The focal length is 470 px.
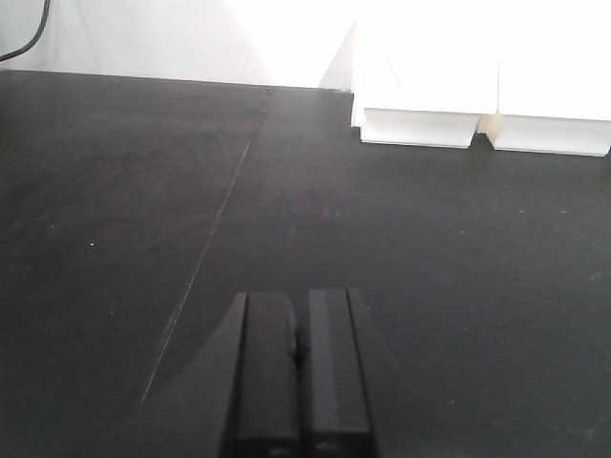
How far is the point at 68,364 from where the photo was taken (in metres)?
0.288

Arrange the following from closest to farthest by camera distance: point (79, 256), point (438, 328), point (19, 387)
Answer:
point (19, 387)
point (438, 328)
point (79, 256)

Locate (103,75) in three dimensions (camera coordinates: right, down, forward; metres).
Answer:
(-0.309, -0.210, 0.762)

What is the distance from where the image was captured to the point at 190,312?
327 millimetres

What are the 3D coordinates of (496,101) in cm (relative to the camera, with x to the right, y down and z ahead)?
(22.5, -11.7, 52.9)

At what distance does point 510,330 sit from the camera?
32.3 cm

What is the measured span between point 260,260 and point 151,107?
0.370 metres

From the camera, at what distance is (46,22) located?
72.9 centimetres

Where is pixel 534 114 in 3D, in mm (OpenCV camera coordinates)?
(261, -100, 519)

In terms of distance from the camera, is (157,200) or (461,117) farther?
(461,117)

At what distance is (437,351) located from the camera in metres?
0.305

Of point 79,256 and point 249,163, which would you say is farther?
point 249,163

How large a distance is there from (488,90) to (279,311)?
506 millimetres

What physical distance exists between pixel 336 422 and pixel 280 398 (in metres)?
0.012

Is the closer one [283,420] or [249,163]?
[283,420]

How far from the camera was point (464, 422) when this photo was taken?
0.865 feet

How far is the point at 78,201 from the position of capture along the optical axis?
443mm

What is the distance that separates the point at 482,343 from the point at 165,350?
206 mm

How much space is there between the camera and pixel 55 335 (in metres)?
0.307

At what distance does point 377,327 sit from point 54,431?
0.656 feet

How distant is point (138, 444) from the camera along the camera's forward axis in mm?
64

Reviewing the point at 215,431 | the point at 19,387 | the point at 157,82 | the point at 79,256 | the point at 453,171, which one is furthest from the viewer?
the point at 157,82

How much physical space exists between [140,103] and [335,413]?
65.2cm
